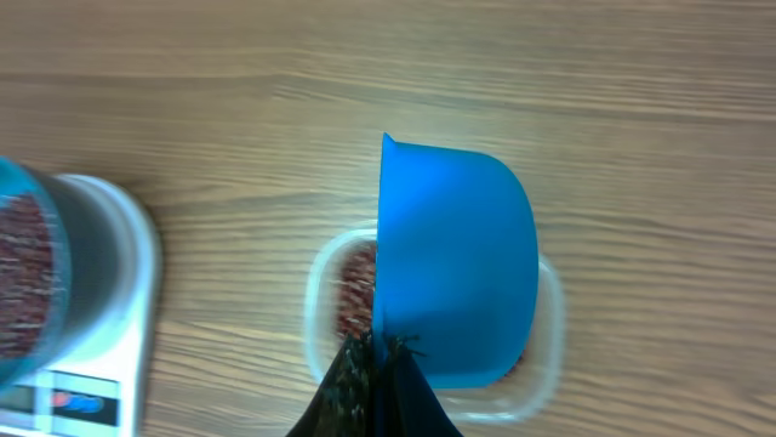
In its own frame, the gripper should go toward the blue scoop located at 456,230 by 1.9 cm to the right and 2.4 cm up.
The straight-line distance between the gripper tips and the scale located at 79,399 is 35.9 cm.
The remaining forward travel before the fingers are even with the blue scoop located at 456,230 is 2.2 cm.
